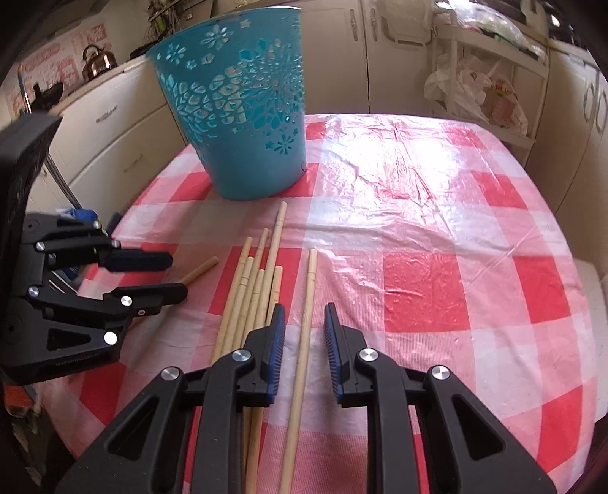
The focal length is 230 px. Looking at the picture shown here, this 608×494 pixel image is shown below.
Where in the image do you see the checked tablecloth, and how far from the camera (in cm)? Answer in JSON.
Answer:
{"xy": [418, 213], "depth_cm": 16.8}

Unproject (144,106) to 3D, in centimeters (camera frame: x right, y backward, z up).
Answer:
(-89.8, -86.8, 82.6)

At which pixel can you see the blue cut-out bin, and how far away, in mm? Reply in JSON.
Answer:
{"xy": [243, 114], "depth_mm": 137}

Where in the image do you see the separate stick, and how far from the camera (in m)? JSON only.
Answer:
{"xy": [306, 323], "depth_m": 0.129}

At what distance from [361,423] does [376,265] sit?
3.79 inches

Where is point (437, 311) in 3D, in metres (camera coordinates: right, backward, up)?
(0.078, -0.120, -0.033)

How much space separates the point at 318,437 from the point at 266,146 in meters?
0.196

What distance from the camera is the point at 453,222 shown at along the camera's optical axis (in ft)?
0.516

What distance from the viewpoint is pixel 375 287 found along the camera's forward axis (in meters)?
0.138

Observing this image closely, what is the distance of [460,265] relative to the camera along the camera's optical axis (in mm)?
135

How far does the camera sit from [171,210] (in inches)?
8.58

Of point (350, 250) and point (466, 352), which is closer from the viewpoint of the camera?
point (466, 352)

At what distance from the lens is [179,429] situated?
0.050 meters

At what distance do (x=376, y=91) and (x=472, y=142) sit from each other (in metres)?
0.703

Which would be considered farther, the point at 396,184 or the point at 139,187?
the point at 139,187

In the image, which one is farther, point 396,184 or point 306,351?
point 396,184

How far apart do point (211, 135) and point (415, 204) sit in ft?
0.559

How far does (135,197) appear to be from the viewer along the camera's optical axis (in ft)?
3.287

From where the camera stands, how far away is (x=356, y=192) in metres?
0.192

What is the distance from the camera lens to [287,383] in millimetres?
111
